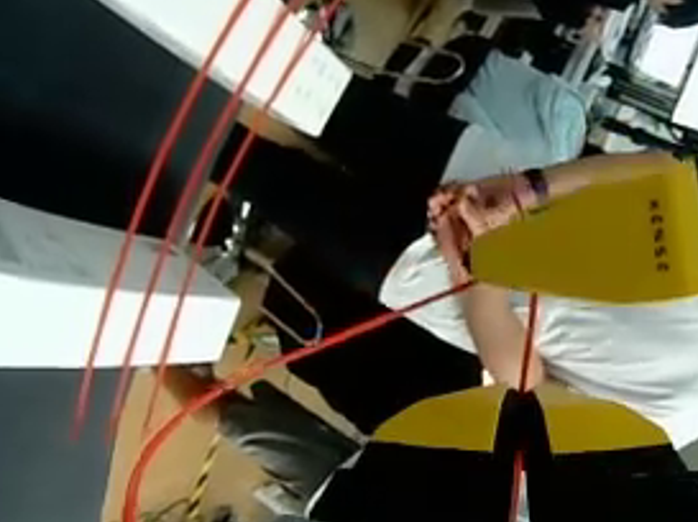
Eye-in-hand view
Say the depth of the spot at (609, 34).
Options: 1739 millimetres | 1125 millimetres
1739 millimetres
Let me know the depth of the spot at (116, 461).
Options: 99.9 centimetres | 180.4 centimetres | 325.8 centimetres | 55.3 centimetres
180.4 centimetres
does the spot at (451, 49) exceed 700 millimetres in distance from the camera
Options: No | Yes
Yes
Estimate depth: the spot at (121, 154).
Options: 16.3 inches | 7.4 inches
16.3 inches
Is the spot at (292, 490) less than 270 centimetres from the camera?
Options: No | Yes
Yes
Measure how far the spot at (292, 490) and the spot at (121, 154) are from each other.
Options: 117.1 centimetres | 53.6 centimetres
117.1 centimetres
